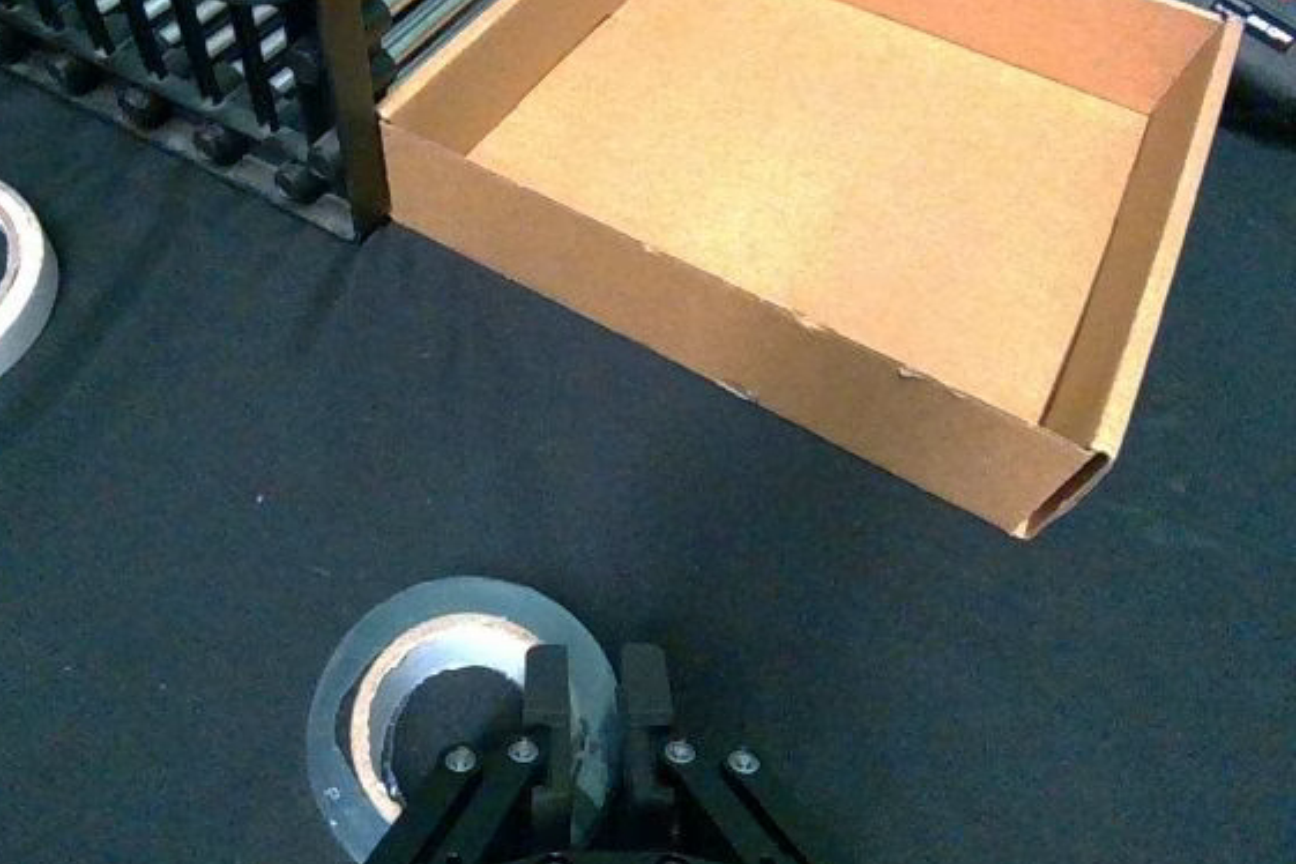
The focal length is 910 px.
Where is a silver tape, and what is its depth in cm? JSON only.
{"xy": [384, 645], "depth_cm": 18.1}
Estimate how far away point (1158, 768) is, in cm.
19.1
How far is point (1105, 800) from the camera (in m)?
0.187
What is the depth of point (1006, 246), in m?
0.284
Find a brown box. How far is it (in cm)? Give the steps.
Location: (719, 322)
Opposite edges: (448, 45), (1166, 292)
Apparent size = √((1166 - 448)² + (292 - 45)²) = 759 px
Actual size ≈ 20.2 cm
Distance from the camera = focal length · actual size / apparent size = 910 · 20.2 / 759 = 24.2 cm
